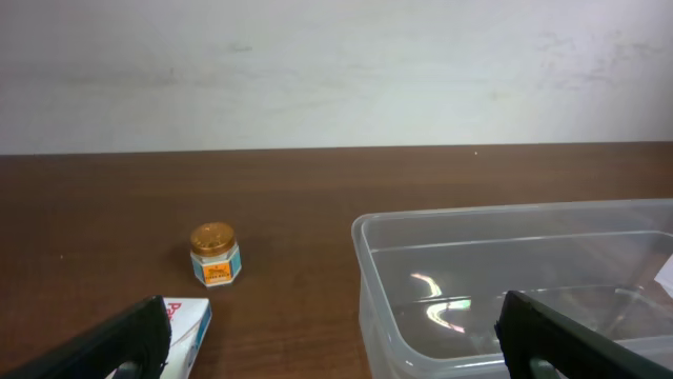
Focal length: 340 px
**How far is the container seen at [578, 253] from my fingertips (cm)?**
About 33.4cm

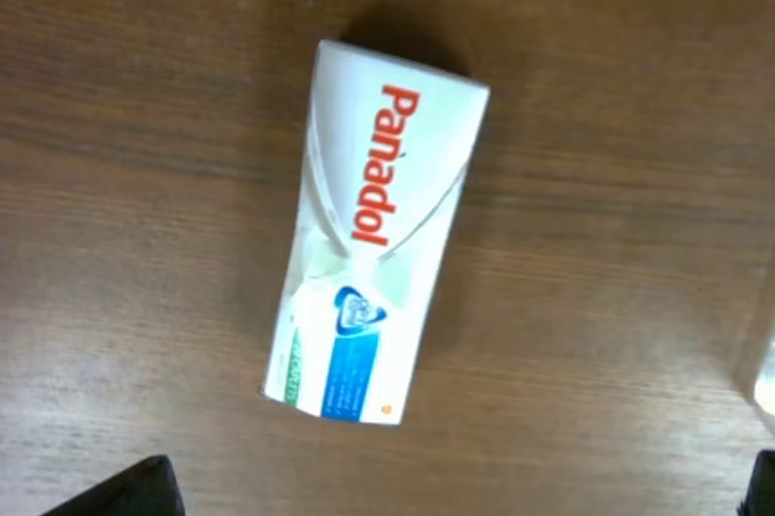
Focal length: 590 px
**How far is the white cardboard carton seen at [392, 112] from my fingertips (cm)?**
About 11.3cm

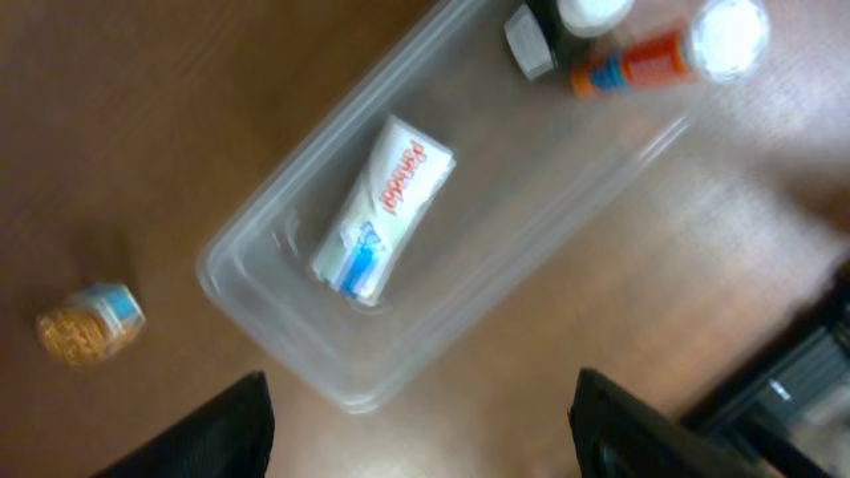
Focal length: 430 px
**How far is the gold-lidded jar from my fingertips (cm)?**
About 30.6cm

